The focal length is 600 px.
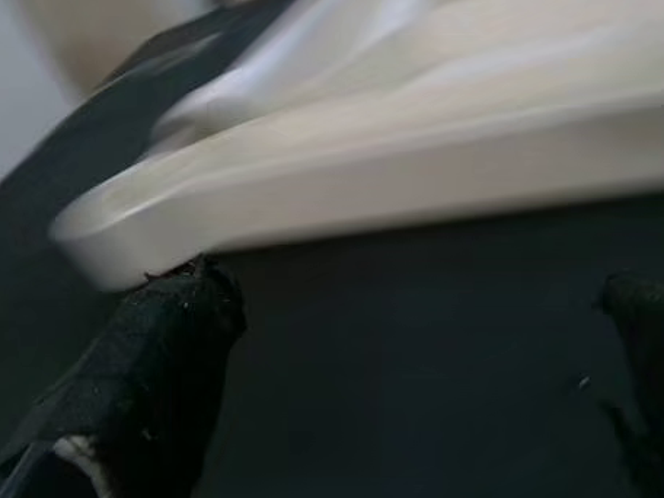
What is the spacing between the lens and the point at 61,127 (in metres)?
0.647

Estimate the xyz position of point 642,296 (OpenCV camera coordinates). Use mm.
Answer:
(49, 8, 90)

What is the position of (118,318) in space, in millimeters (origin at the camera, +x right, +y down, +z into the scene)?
(-28, 9, 81)

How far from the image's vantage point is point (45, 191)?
0.499 m

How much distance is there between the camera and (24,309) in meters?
0.340

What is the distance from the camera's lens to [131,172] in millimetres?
272

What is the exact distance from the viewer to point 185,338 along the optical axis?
0.082 meters

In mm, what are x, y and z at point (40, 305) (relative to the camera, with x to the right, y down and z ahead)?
(-155, 30, 337)

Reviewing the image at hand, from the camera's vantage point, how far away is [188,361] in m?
0.082

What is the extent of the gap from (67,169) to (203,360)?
0.485 m

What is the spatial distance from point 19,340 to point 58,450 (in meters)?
0.286

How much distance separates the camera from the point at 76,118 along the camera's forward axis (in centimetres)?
65.0

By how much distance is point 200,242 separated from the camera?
0.862 feet

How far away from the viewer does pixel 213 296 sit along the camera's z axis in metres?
0.094
